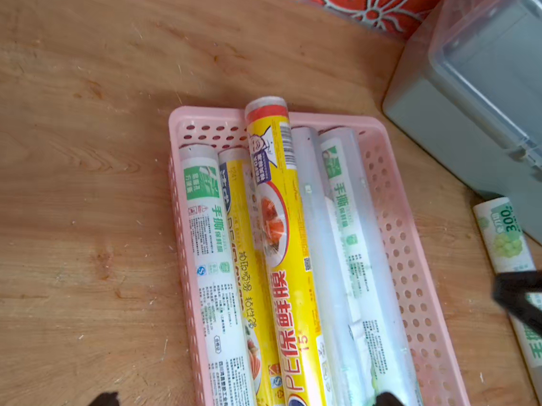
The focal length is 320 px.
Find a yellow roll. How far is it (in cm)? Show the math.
Position in the image: (294, 295)
Endpoints: (272, 301), (315, 294)
Apparent size = √((315 − 272)² + (301 − 294)²) = 44 px
Real size ≈ 3.7 cm
Distance = focal length × real size / apparent size = 320 × 3.7 / 44 = 26.9 cm
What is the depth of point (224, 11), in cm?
45.7
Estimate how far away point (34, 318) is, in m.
0.28
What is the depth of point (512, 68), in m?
0.38
